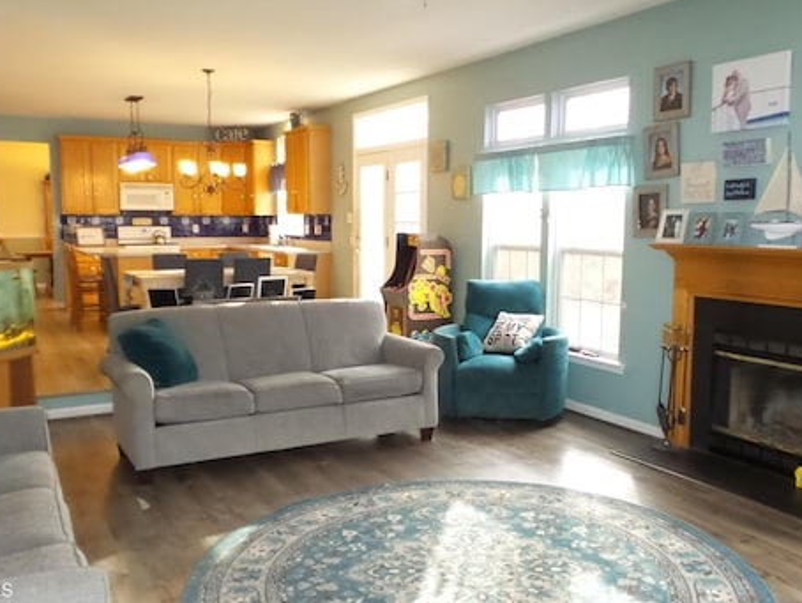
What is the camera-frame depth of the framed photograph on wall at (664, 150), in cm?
513.7
